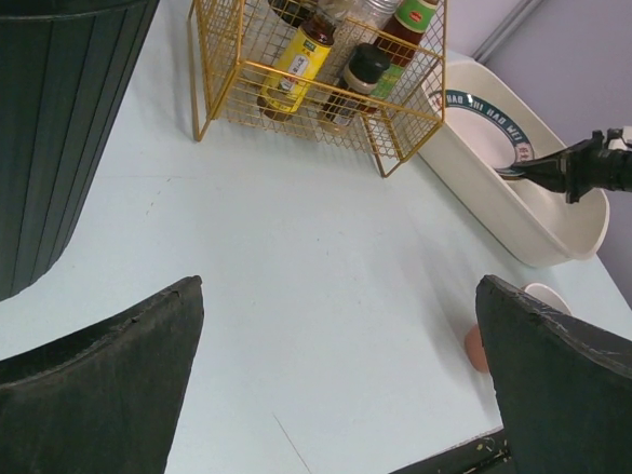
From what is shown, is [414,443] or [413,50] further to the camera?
[413,50]

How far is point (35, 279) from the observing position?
1.132 feet

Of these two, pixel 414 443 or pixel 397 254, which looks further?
pixel 397 254

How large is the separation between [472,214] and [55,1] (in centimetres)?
61.7

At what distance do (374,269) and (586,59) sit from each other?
0.68 meters

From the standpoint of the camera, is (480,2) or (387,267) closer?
(387,267)

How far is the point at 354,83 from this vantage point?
50.2cm

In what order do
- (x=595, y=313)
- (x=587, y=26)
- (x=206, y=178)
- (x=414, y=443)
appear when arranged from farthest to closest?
(x=587, y=26)
(x=595, y=313)
(x=206, y=178)
(x=414, y=443)

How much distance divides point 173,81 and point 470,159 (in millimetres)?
386

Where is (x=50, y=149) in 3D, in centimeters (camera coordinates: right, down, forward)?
(-12.3, -4.1, 22.1)

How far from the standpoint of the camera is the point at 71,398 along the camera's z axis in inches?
3.16

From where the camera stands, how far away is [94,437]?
8.7 centimetres

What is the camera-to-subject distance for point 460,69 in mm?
780

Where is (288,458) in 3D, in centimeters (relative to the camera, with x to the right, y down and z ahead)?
(-2.0, 17.4, 36.8)

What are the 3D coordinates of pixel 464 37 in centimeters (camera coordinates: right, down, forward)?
(31.8, -42.9, 97.0)

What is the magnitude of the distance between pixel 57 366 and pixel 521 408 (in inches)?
3.93

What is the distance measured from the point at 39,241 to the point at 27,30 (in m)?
0.18

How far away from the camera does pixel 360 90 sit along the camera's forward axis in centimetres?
50.7

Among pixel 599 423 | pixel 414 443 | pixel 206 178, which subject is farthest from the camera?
pixel 206 178

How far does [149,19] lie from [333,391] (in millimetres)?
324

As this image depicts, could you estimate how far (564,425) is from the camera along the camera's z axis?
88 millimetres

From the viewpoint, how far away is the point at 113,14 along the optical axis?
7.02 inches

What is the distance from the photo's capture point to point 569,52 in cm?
87.8
